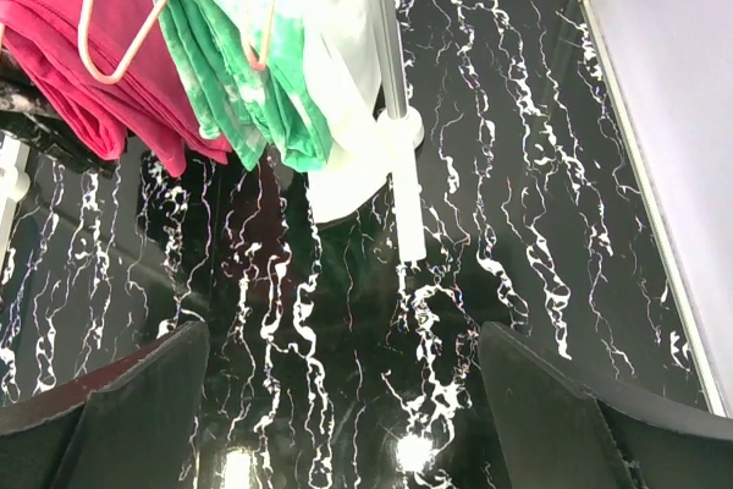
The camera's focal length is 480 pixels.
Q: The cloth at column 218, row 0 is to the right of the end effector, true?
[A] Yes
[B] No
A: B
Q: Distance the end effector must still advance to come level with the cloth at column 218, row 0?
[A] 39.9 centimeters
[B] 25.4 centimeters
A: B
